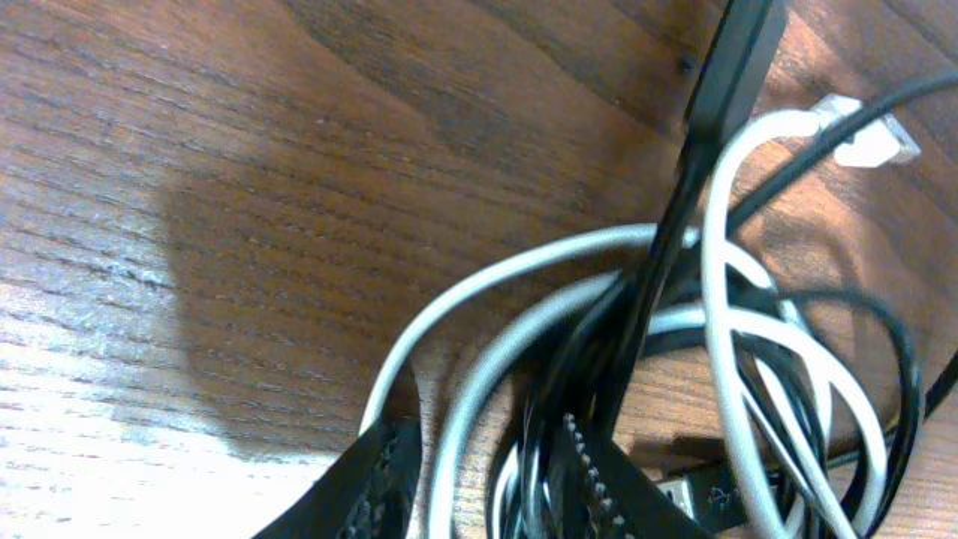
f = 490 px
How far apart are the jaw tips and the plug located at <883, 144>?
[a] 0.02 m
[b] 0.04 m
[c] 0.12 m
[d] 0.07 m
c
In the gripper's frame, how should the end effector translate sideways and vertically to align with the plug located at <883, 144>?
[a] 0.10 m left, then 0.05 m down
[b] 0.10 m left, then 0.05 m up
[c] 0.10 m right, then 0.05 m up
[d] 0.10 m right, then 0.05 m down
c
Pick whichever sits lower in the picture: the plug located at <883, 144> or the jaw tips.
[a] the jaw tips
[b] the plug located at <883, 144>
a
